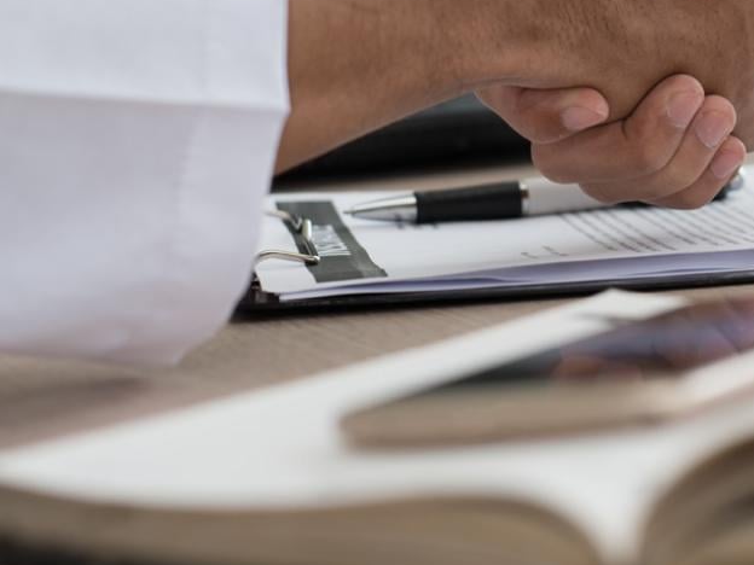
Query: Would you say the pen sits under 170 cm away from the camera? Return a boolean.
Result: True
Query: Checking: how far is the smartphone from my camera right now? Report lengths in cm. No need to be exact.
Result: Around 48 cm
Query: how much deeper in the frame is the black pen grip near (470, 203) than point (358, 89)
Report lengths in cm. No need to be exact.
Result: Around 11 cm
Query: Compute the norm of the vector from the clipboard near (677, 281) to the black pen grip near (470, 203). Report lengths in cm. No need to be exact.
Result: Around 11 cm
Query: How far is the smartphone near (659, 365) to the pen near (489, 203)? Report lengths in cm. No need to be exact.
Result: Around 26 cm
